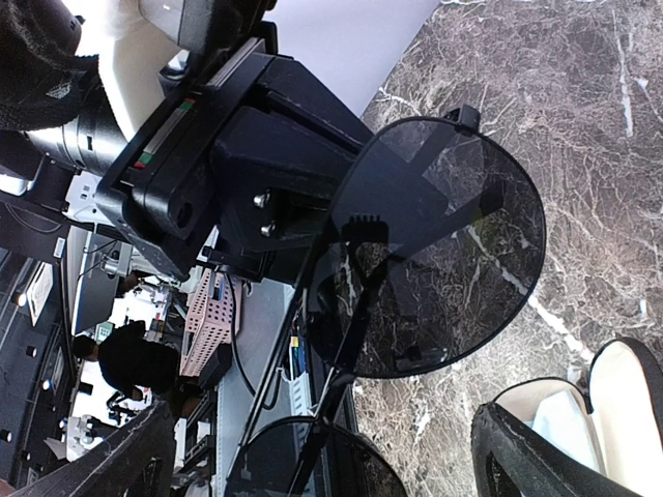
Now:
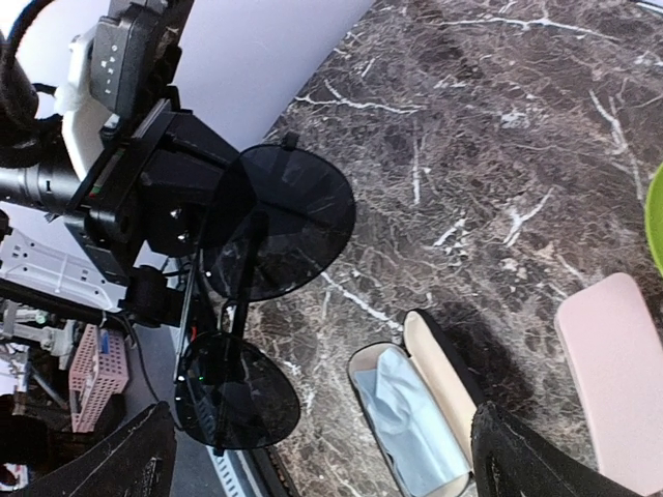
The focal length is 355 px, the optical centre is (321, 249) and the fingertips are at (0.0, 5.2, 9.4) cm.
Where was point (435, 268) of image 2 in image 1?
[660, 256]
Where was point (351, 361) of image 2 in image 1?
[497, 398]
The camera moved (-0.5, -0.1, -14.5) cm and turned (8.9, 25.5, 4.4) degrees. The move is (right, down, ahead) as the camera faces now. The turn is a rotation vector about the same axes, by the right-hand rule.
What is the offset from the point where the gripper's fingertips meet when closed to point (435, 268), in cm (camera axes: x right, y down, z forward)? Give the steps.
In image 1: (660, 256)
Lens distortion: too large to triangulate
Depth by eye ≈ 33.2 cm
Right of the camera ≈ 11.0 cm
Down from the camera ≈ 1.9 cm
Offset = (right, down, depth) - fingertips = (11.0, 1.9, 33.2) - (0.0, 5.2, 9.4) = (11.0, -3.3, 23.8) cm
Would the fingertips close on that exact spot? no
